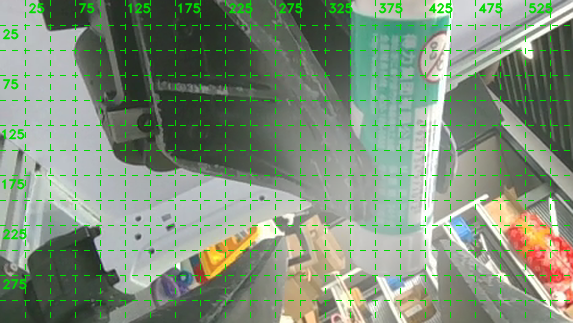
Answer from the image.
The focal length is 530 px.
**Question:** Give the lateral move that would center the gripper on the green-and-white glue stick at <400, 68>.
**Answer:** 0.009 m to the right

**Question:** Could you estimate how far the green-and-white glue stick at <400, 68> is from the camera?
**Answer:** 0.100 m

